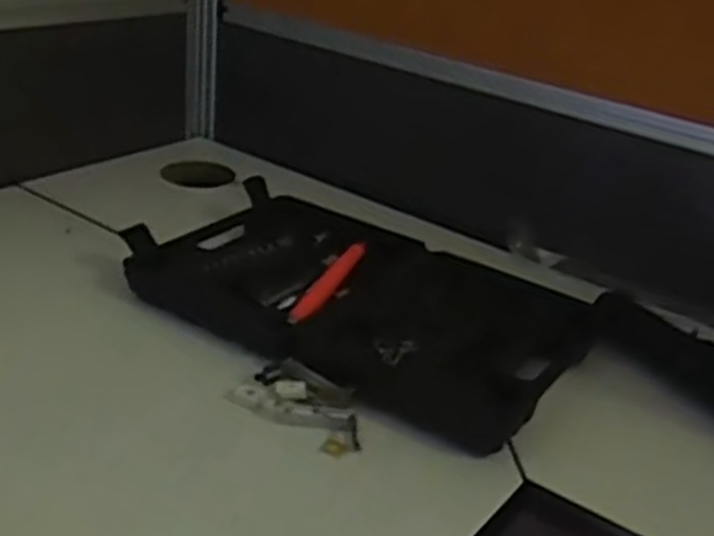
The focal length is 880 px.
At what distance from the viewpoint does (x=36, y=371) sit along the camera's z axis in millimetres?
603

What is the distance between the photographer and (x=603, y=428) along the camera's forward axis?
0.623 metres

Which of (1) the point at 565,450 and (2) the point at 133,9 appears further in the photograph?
(2) the point at 133,9

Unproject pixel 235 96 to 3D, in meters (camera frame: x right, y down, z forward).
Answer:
(-0.143, -0.203, 1.045)

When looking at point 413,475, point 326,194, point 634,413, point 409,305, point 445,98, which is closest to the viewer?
point 413,475

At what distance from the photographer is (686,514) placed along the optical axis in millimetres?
605

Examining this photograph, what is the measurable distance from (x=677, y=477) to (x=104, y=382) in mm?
402

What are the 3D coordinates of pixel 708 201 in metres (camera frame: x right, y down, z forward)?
(0.293, -0.056, 0.726)

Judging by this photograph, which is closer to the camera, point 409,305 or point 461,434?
point 461,434

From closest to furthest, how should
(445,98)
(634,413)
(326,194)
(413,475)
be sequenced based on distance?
(413,475)
(634,413)
(445,98)
(326,194)

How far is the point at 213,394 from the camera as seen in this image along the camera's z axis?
0.596 meters

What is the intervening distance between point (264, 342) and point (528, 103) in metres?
0.325

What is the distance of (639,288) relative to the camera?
29.78 inches

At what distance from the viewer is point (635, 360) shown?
641 millimetres

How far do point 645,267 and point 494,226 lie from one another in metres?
0.145

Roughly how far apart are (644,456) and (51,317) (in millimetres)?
442

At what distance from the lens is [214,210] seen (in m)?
0.858

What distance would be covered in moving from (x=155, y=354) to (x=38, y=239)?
19.9 cm

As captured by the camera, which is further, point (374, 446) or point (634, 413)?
point (634, 413)

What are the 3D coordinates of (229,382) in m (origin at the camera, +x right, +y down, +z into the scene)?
(-0.087, 0.079, 0.606)

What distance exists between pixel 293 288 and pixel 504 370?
18.2 cm

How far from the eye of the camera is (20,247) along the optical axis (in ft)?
2.407

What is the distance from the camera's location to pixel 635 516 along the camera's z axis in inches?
24.41
